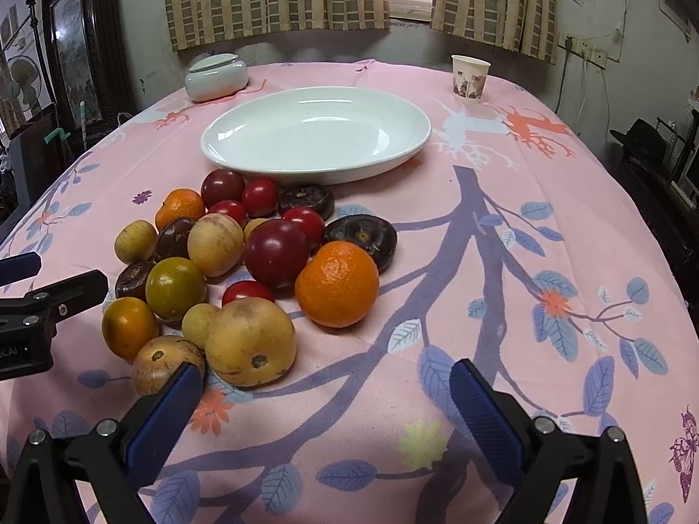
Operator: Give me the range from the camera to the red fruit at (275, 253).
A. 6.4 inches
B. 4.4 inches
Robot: A
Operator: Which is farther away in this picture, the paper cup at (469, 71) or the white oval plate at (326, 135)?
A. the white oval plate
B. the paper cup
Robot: B
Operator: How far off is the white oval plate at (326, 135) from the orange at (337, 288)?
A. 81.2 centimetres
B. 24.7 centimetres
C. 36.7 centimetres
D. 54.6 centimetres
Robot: B
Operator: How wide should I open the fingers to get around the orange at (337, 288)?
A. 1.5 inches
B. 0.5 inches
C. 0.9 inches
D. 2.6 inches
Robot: A
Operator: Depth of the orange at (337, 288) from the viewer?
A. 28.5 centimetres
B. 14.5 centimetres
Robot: B
